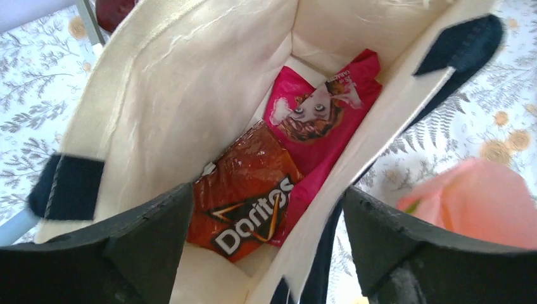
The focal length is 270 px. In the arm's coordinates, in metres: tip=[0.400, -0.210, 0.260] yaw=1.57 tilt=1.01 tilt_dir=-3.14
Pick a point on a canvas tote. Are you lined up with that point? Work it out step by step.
Canvas tote: pixel (196, 53)
Going straight down, the gripper lands at: (270, 190)
Error right in the picture ≈ -0.058 m
Error up in the picture ≈ 0.109 m
Picture right, in the arm's axes = (cos(yaw), sin(yaw)) = (cos(1.57), sin(1.57)) = (0.001, 1.000)
Picture up, in the arm's axes = (-sin(yaw), cos(yaw)) = (-1.000, 0.001)
Move = error right × picture right + error up × picture up = -0.058 × (0.001, 1.000) + 0.109 × (-1.000, 0.001) = (-0.109, -0.058) m
New position = tip + move = (0.400, -0.210) + (-0.109, -0.058) = (0.291, -0.268) m
Distance to move = √((-0.109)² + (-0.058)²) = 0.123 m
Lined up (within 0.02 m)? 0.123 ≥ 0.02, so no
